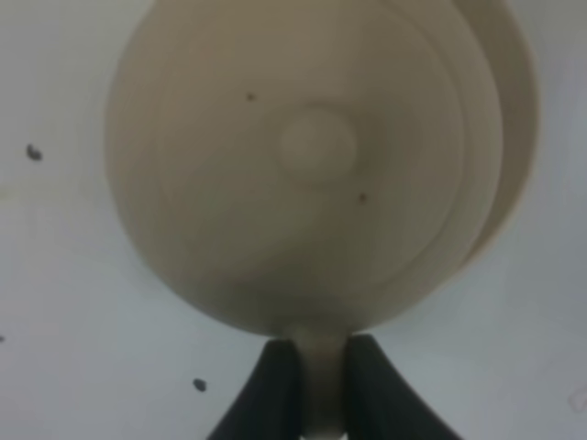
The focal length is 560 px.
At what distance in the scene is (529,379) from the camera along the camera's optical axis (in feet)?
0.604

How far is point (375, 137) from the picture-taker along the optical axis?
154 millimetres

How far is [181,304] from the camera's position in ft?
0.571

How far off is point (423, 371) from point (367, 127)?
3.24 inches

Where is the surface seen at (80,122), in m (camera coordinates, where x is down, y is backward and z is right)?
(-0.029, -0.167, -0.064)

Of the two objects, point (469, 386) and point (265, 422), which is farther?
point (469, 386)

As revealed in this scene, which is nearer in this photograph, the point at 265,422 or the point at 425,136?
the point at 265,422

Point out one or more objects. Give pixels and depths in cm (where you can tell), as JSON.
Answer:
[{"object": "big saucer", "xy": [514, 156]}, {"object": "brown teapot", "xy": [303, 165], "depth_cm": 15.4}]

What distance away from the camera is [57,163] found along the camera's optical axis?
0.168 meters

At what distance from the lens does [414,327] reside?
0.180 metres

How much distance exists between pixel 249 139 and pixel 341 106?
0.088 feet

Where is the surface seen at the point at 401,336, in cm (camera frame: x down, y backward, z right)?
(3.7, -18.0, 3.4)

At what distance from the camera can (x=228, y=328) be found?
176 millimetres

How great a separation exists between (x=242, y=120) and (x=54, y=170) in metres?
0.061

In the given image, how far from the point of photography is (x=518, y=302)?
181 millimetres

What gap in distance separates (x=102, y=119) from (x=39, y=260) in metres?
0.047

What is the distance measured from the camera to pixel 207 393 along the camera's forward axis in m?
0.178
